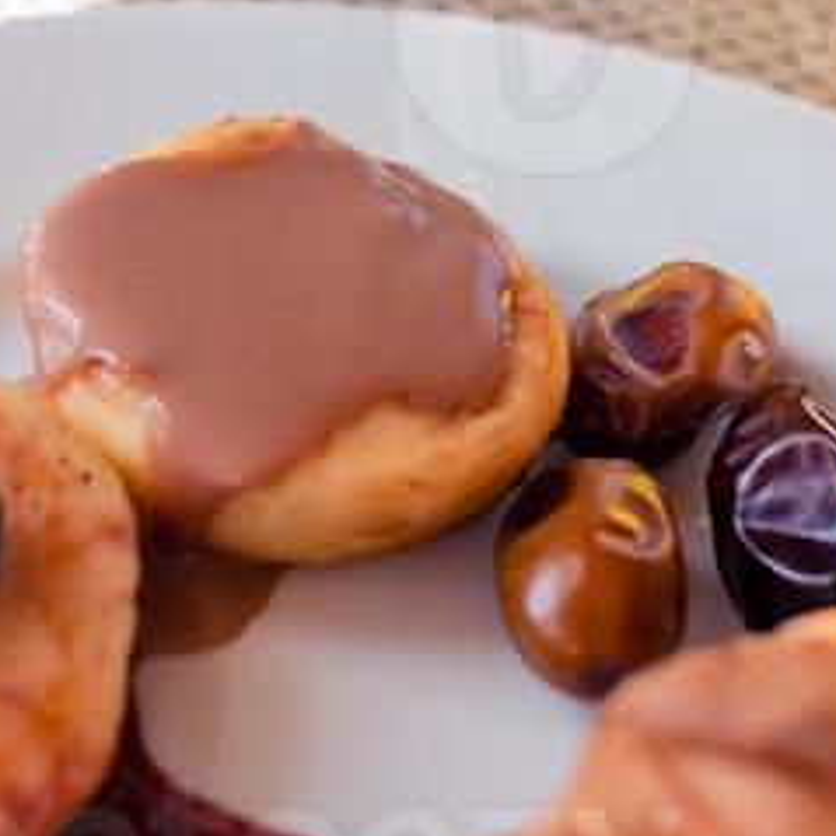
Operator: Looking at the date fruit at <589, 571>, how wide is it in m? Leave out the unit.
Robot: 0.021
Operator: How much distance separates the camera from the date fruit at <589, 571> in m? Leave out the unit.
Robot: 0.450
